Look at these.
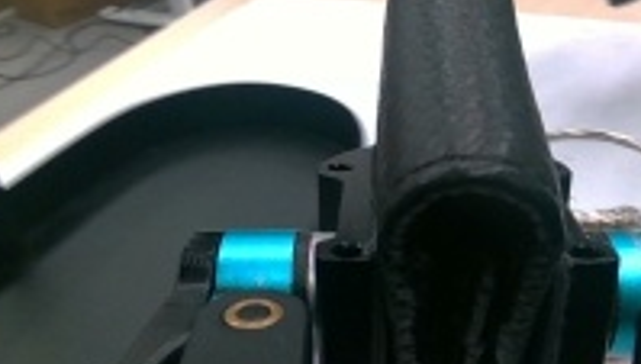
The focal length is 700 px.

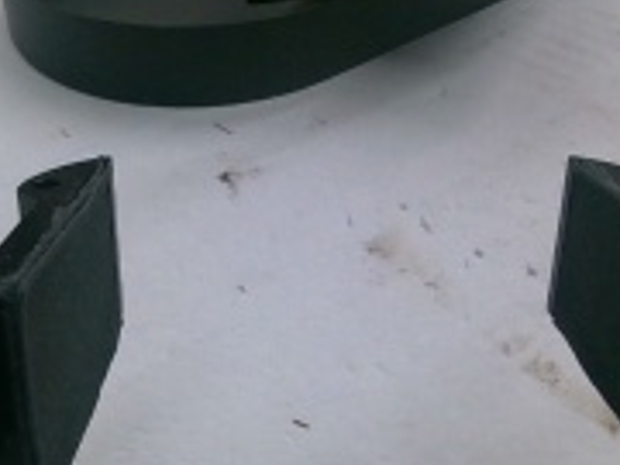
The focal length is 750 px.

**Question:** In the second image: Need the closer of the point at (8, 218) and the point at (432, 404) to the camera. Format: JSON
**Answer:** {"result": "point at (432, 404)"}

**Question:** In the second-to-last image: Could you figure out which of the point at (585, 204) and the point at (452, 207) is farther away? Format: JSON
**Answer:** {"result": "point at (585, 204)"}

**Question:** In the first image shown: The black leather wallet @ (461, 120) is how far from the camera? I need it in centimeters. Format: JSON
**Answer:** {"result_cm": 7.4}

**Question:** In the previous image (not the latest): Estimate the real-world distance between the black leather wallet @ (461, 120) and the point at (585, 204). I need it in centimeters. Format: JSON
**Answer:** {"result_cm": 27.2}

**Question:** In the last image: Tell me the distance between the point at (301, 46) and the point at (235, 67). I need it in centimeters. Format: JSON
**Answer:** {"result_cm": 2.3}

